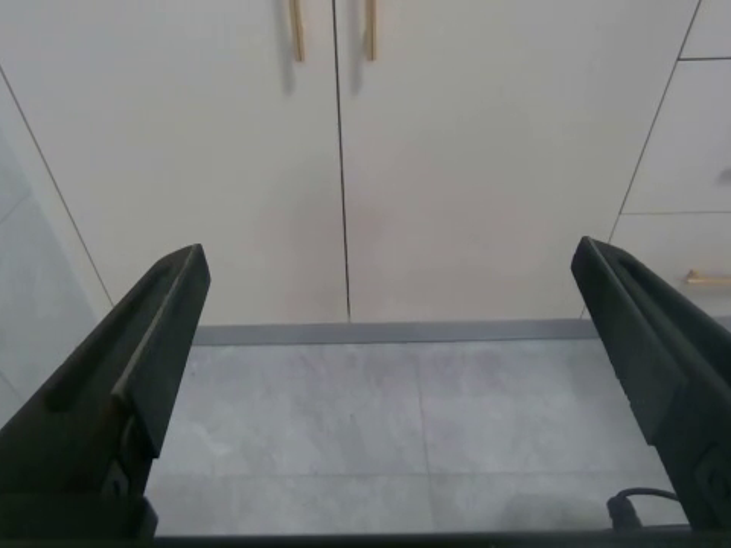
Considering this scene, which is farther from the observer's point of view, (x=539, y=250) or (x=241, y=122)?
(x=539, y=250)

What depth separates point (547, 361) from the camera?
981mm

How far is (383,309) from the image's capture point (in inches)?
35.19

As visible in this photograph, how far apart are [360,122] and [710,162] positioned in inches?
20.07

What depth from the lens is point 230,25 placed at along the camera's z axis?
56.5cm

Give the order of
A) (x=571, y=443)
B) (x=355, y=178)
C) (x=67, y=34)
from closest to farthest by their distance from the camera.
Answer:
(x=67, y=34), (x=355, y=178), (x=571, y=443)

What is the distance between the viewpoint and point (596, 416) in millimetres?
889

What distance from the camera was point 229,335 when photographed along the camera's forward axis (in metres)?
0.99

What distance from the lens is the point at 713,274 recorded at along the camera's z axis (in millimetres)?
873

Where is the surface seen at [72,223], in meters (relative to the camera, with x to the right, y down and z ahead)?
(-0.443, -0.077, 0.732)

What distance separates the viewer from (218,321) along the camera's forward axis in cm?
89.0

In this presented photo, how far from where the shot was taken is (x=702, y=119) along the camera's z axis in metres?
0.67

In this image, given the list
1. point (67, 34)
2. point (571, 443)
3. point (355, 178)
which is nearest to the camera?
point (67, 34)

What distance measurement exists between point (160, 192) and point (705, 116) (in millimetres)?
760

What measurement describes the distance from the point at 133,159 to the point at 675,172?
0.77m

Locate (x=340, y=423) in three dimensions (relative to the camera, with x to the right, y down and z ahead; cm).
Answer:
(-4.6, 27.0, 88.4)

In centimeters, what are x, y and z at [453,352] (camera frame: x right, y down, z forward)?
(17.7, 15.9, 100.5)

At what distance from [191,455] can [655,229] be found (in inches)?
33.73

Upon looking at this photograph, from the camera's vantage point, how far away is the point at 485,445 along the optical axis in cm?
85.1

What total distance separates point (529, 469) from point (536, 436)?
0.221 feet

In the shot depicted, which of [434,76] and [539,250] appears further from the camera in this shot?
[539,250]

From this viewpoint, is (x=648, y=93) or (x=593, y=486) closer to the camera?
(x=648, y=93)

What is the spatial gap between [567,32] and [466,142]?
0.17 m
